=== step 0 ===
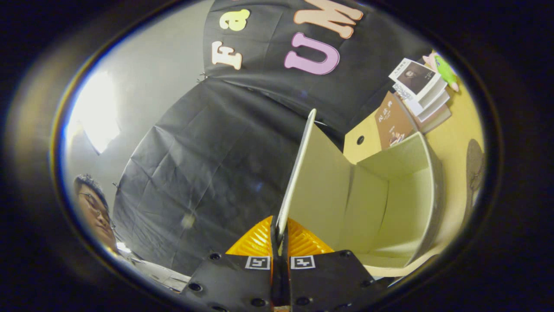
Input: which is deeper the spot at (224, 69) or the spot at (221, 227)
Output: spot at (224, 69)
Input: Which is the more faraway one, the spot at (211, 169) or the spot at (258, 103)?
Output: spot at (258, 103)
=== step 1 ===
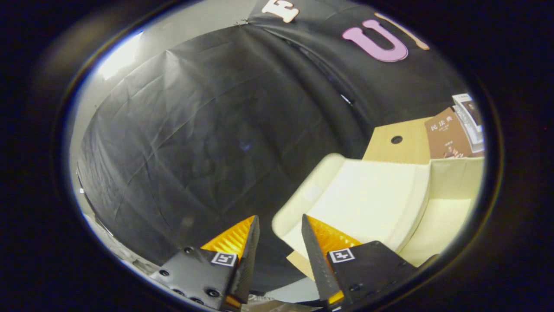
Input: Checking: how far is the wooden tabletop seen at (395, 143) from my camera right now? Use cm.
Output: 43.6
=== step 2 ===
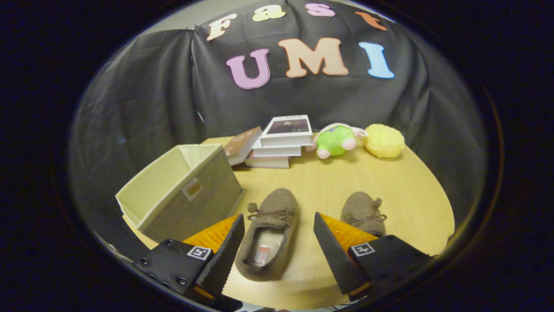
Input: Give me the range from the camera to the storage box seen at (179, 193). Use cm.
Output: 18.1
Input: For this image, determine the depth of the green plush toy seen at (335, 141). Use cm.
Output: 43.4
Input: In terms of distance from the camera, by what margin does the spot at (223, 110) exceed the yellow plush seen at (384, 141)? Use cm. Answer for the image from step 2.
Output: 50.7
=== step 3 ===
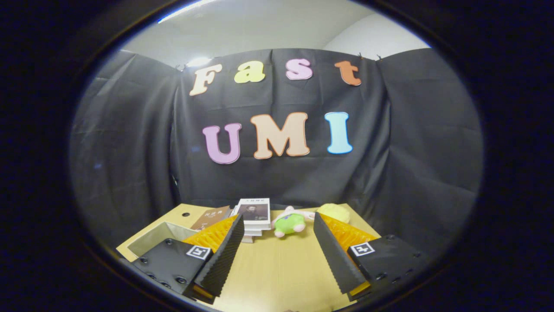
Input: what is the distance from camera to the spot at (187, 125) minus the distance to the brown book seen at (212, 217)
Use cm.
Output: 31.6
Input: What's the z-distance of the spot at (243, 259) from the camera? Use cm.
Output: 39.7
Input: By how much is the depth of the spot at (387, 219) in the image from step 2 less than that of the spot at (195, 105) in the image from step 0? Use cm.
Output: 66.7
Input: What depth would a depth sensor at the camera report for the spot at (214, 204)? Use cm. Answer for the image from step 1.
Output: 44.7
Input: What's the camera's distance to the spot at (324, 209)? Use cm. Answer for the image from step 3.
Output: 60.7
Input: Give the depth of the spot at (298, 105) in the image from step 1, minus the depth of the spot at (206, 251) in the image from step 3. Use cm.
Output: 53.5
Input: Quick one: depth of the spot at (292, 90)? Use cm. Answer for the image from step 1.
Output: 59.1
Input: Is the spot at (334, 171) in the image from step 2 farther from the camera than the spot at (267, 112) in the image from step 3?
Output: no
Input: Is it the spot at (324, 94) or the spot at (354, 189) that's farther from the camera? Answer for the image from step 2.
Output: spot at (324, 94)
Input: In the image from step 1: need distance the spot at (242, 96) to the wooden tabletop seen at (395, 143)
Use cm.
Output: 67.0
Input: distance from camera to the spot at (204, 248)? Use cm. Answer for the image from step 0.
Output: 52.4
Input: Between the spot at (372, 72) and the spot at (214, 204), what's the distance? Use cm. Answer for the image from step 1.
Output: 103.1
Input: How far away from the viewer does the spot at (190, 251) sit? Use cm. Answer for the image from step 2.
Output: 5.8
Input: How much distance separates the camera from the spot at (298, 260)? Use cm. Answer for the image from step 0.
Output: 6.5
